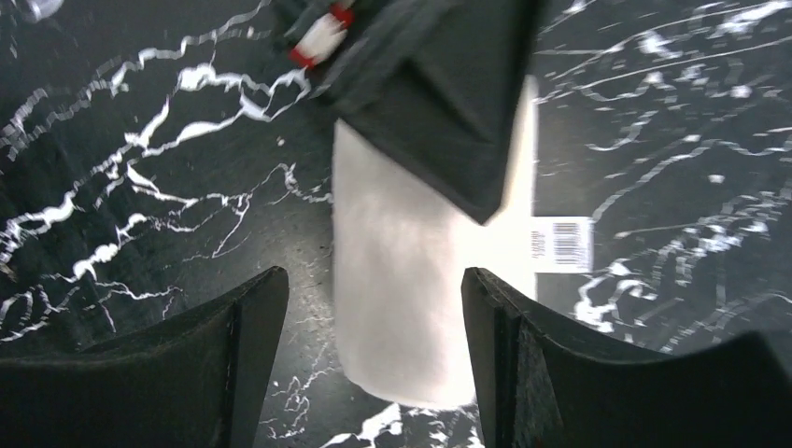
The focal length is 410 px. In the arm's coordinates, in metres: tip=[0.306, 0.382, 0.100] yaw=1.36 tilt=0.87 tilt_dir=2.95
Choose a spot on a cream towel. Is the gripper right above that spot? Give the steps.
Cream towel: pixel (408, 245)
Where the gripper would land: (379, 262)
Gap right in the picture ≈ 0.013 m
Gap up in the picture ≈ 0.009 m
Picture right, in the arm's axes = (cos(yaw), sin(yaw)) = (cos(1.36), sin(1.36)) = (0.209, 0.978)
Picture up, in the arm's axes = (-sin(yaw), cos(yaw)) = (-0.978, 0.209)
Move = gap right × picture right + gap up × picture up = 0.013 × (0.209, 0.978) + 0.009 × (-0.978, 0.209) = (-0.006, 0.015) m
Goal = tip + move = (0.306, 0.382) + (-0.006, 0.015) = (0.300, 0.397) m
Length of the move = √((-0.006)² + 0.015²) = 0.016 m
Lined up (within 0.02 m)? 0.016 < 0.02, so yes
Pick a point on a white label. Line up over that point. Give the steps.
White label: pixel (559, 232)
Where the gripper would land: (379, 262)
Gap right in the picture ≈ 0.099 m
Gap up in the picture ≈ 0.014 m
Picture right, in the arm's axes = (cos(yaw), sin(yaw)) = (cos(1.36), sin(1.36)) = (0.209, 0.978)
Picture up, in the arm's axes = (-sin(yaw), cos(yaw)) = (-0.978, 0.209)
Move = gap right × picture right + gap up × picture up = 0.099 × (0.209, 0.978) + 0.014 × (-0.978, 0.209) = (0.007, 0.100) m
Goal = tip + move = (0.306, 0.382) + (0.007, 0.100) = (0.313, 0.482) m
Length of the move = √(0.007² + 0.100²) = 0.100 m
Already lined up (within 0.02 m)? 0.100 ≥ 0.02, so no
